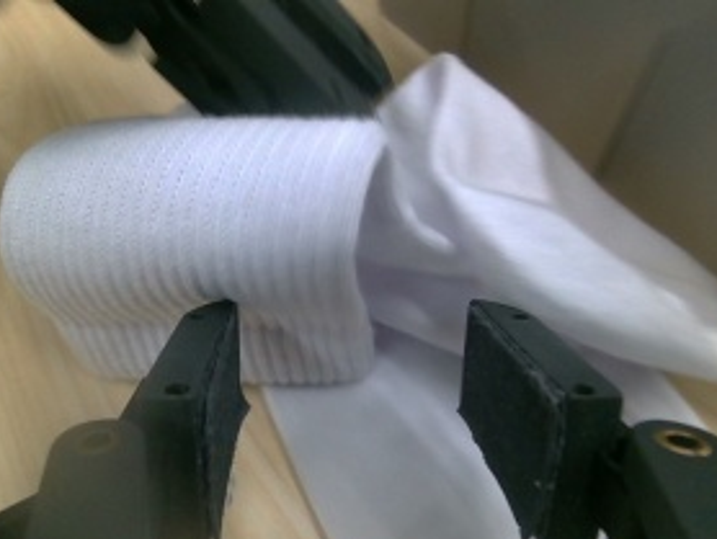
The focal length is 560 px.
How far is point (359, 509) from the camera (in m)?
0.117
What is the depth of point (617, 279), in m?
0.086
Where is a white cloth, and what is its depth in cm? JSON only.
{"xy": [406, 212], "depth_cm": 10.5}
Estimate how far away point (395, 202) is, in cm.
10.6
